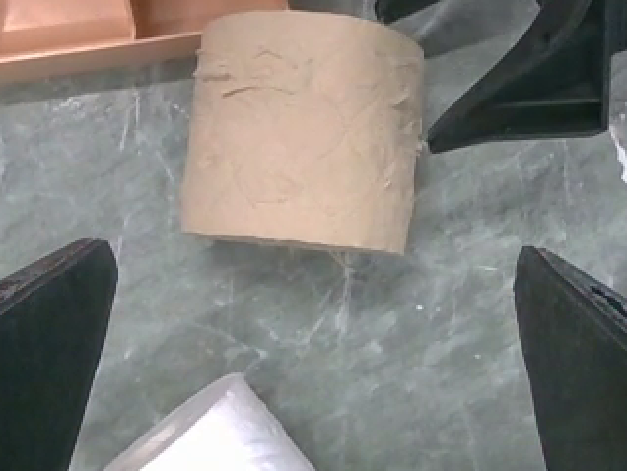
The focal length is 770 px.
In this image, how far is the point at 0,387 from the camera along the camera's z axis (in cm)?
10.7

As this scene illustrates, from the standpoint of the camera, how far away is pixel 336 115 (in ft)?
1.136

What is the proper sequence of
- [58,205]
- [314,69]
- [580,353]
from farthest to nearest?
1. [58,205]
2. [314,69]
3. [580,353]

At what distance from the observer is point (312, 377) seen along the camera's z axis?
1.464 ft

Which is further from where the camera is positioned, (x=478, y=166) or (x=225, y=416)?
(x=478, y=166)

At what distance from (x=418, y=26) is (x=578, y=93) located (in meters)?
0.158

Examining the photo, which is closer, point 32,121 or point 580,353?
point 580,353

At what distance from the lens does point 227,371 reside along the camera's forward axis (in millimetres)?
442

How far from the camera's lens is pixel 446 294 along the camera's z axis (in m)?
0.455

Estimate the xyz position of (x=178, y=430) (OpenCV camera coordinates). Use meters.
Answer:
(-0.061, 0.088, 0.364)

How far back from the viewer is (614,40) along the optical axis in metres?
0.292

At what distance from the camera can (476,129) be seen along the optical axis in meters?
0.345

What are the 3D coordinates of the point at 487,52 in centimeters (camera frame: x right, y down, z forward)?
(10.7, -11.3, 46.3)

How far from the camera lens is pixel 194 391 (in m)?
0.440

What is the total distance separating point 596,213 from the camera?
466mm

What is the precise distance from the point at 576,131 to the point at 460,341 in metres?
0.161

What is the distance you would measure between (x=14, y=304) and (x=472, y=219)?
0.375m

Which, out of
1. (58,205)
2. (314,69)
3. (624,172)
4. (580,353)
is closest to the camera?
(580,353)

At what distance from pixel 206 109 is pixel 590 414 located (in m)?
0.286

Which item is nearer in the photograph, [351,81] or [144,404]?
[351,81]

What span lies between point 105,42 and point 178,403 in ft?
0.654

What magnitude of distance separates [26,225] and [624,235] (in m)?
0.351

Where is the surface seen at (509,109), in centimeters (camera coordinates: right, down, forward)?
(8.7, -5.6, 33.6)
